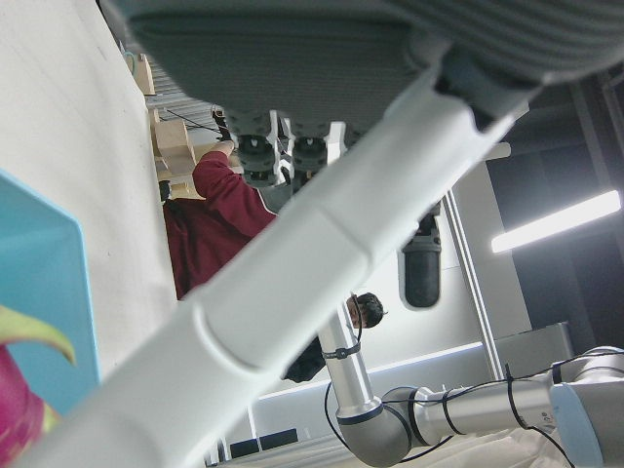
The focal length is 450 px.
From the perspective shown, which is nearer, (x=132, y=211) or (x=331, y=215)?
(x=331, y=215)

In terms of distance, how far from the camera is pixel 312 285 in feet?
0.27

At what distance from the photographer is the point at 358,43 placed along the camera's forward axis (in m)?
0.09

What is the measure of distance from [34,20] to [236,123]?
0.66m

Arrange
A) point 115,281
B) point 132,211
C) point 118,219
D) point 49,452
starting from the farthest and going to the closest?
point 132,211, point 118,219, point 115,281, point 49,452

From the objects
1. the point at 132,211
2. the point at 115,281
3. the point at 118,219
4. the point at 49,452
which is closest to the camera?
the point at 49,452

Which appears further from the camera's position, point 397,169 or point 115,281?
point 115,281

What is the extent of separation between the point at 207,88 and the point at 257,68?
0.050 ft

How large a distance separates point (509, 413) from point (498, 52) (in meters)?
0.88

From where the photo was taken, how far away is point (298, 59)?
9.6cm

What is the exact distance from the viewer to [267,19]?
8.8cm

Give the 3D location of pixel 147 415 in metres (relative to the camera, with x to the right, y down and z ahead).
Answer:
(-0.028, 0.031, 0.076)

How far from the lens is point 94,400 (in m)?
0.08

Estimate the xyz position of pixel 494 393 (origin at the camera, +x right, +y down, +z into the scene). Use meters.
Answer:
(0.339, 0.302, 0.843)

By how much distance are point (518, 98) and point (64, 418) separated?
102mm

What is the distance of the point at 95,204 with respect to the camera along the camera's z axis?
0.75 meters

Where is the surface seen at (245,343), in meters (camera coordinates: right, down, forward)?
(-0.012, 0.020, 0.080)

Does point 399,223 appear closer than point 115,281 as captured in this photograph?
Yes

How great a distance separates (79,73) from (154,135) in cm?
70.0

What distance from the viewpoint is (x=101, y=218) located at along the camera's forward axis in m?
0.77

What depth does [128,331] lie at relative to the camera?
0.78 metres

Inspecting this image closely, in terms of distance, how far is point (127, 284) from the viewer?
0.83m

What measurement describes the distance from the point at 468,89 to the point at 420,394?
96.8 cm
